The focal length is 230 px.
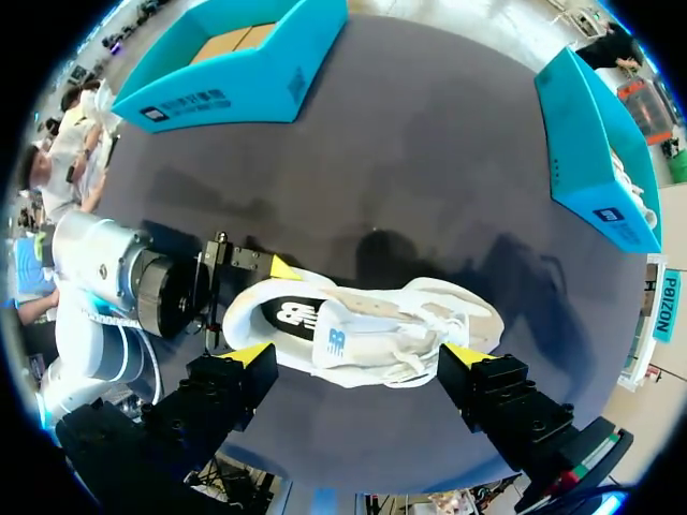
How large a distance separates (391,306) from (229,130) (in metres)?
0.337

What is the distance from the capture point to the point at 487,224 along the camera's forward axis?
26.0 centimetres

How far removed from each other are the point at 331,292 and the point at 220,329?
0.483 ft

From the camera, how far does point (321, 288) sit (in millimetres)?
179

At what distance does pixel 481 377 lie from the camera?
6.4cm

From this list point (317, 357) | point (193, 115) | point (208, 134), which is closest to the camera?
point (317, 357)

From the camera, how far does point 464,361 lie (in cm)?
8.0

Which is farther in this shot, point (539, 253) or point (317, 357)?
point (539, 253)

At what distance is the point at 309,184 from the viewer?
0.262m

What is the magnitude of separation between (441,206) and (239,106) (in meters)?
0.297

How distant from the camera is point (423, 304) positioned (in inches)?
7.37

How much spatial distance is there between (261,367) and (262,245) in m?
0.209

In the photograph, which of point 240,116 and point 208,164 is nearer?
point 240,116

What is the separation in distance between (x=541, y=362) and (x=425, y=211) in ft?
1.090

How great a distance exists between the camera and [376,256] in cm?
26.5

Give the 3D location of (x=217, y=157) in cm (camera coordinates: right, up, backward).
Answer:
(-21.1, 15.9, -26.1)

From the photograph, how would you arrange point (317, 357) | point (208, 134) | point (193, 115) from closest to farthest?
point (317, 357) → point (193, 115) → point (208, 134)

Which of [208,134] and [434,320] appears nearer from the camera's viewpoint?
[434,320]

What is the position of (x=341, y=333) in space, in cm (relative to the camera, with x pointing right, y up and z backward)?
(-1.3, -5.3, -16.7)

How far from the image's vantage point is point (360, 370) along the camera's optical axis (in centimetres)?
17.5

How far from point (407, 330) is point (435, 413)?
214mm

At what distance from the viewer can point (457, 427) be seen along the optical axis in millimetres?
274

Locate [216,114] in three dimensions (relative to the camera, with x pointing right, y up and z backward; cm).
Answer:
(-21.0, 22.0, -22.8)
